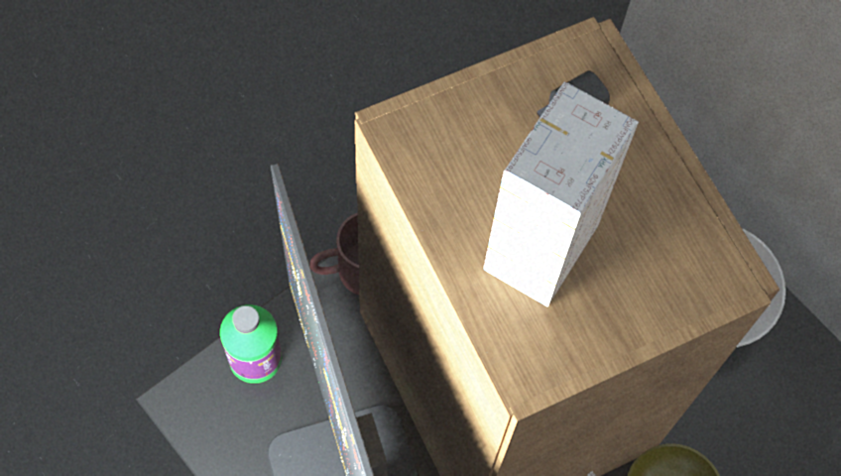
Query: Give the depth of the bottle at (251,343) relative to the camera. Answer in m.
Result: ~1.53 metres
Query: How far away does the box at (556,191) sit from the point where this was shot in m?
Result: ~0.96 metres
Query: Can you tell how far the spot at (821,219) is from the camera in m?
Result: ~1.72 metres
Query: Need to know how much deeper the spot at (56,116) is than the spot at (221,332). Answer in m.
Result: ~1.23 metres
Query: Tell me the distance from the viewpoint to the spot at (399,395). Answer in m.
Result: ~1.63 metres
